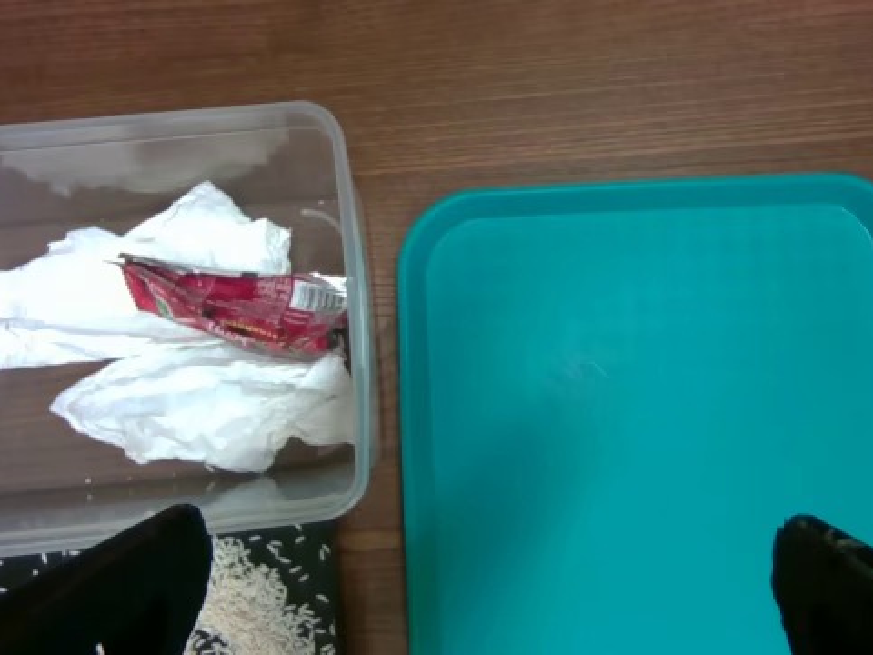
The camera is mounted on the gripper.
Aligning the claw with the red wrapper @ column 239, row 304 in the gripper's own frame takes 5.5 in left and 2.3 in down.
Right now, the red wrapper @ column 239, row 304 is 10.6 in from the gripper tips.
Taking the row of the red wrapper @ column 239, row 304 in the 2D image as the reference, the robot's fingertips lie below it.
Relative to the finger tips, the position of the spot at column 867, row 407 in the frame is higher.
